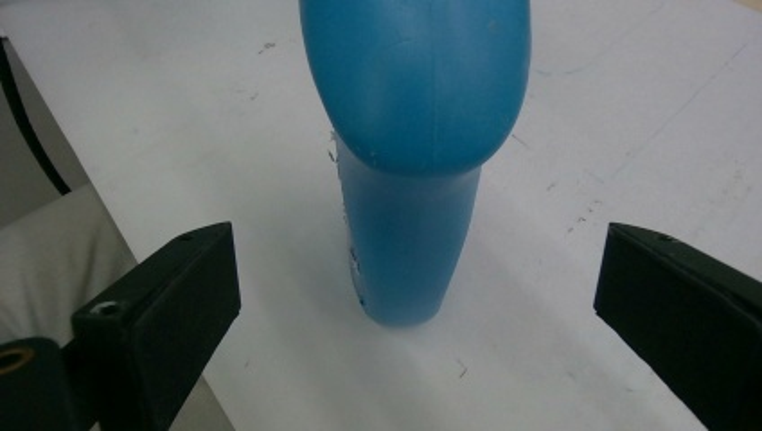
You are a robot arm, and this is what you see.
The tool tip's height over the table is 10.9 centimetres.
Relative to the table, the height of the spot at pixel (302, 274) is 0.0 centimetres.
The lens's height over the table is 21.0 centimetres.
